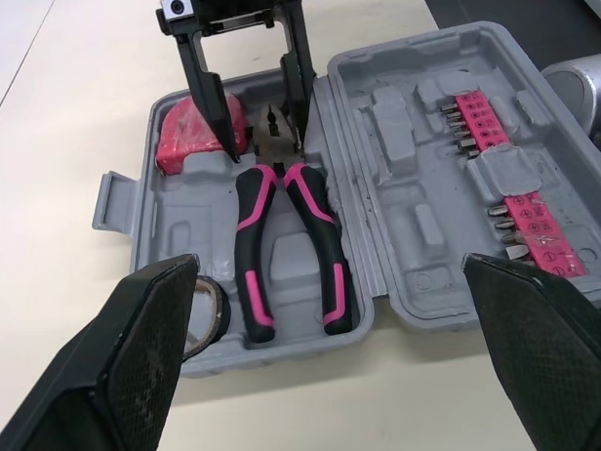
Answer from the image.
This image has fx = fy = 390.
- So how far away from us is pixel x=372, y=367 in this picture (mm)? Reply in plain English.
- In this image, the depth of pixel x=372, y=367 is roughly 174 mm.
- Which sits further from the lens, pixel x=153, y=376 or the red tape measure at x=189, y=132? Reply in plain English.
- Of the red tape measure at x=189, y=132 and pixel x=153, y=376, the more distant from the viewpoint is the red tape measure at x=189, y=132.
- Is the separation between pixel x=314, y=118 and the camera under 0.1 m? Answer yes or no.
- no
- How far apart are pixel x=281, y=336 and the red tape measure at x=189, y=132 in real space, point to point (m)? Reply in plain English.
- The distance of pixel x=281, y=336 from the red tape measure at x=189, y=132 is about 0.15 m.
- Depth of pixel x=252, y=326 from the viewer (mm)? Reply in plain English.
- The distance between the lens and pixel x=252, y=326 is 173 mm.
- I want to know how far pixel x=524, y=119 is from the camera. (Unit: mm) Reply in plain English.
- The range from the camera to pixel x=524, y=119 is 219 mm.
